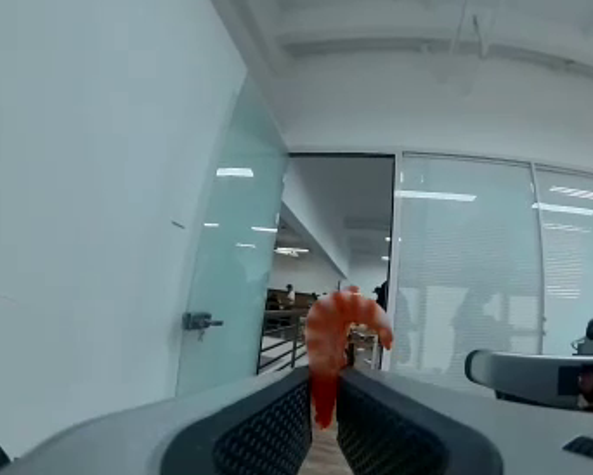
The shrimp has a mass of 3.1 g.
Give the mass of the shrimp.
3.1 g
Which one is closer up, the spot at pixel (397, 247) or the small orange-red shrimp at (340, 326)?
small orange-red shrimp at (340, 326)
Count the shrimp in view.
One
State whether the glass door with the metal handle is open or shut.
The glass door is open.
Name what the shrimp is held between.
The two dark gripper fingers
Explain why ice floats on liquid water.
Ice floats because it is less dense than liquid water.
